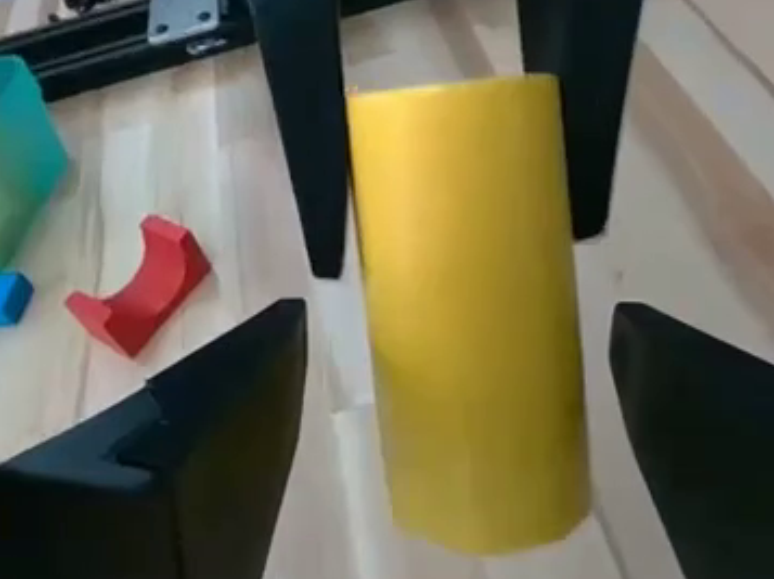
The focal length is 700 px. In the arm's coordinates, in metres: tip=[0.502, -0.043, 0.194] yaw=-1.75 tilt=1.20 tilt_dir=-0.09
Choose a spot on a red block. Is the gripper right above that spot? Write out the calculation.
Red block: at (124, 317)
Going straight down, the gripper lands at: (463, 330)
Gap right in the image ≈ -0.173 m
Gap up in the image ≈ 0.138 m
Image right, in the arm's axes = (cos(yaw), sin(yaw)) = (cos(-1.75), sin(-1.75)) = (-0.178, -0.984)
Image up, in the arm's axes = (-sin(yaw), cos(yaw)) = (0.984, -0.178)
Move = gap right · image right + gap up · image up = -0.173 · (-0.178, -0.984) + 0.138 · (0.984, -0.178) = (0.167, 0.146) m
New position = tip + move = (0.502, -0.043) + (0.167, 0.146) = (0.669, 0.103) m
Length of the move = √(0.167² + 0.146²) = 0.222 m
Lined up (within 0.02 m)? 0.222 ≥ 0.02, so no
